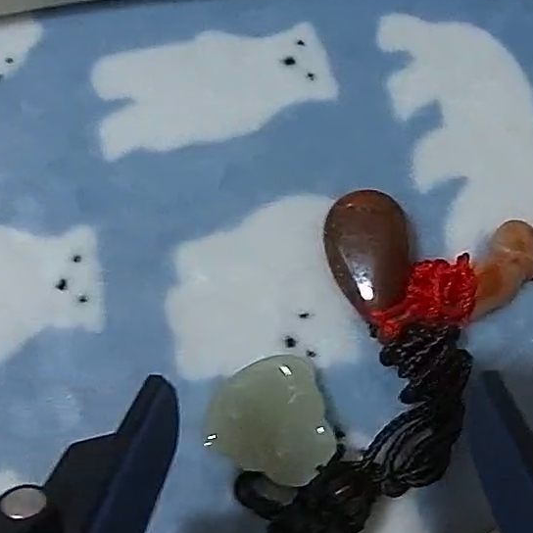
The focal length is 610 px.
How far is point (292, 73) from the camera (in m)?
0.191
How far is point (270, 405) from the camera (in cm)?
15.3
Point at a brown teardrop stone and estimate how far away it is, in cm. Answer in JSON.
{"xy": [366, 237], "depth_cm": 16.5}
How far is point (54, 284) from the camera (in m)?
0.164
